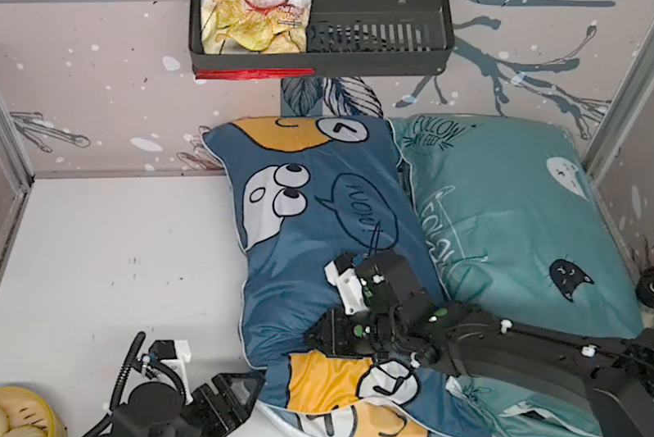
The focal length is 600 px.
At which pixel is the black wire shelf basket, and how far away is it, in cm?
(354, 32), 108.4 cm
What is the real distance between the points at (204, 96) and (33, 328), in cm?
52.3
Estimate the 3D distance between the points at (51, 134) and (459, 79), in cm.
81.1
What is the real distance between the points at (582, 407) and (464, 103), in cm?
76.8
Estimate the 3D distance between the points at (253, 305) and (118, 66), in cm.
51.7
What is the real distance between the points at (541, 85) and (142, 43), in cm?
75.2
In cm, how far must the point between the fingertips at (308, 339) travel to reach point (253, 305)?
10.4
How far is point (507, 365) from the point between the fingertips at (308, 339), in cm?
35.3
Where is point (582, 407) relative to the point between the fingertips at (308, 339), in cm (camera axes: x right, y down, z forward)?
22.1, -1.2, -36.9
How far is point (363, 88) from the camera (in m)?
1.15
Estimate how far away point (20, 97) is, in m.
1.13
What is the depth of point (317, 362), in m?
0.86
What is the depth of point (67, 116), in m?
1.17
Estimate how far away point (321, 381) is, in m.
0.85
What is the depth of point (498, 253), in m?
0.90
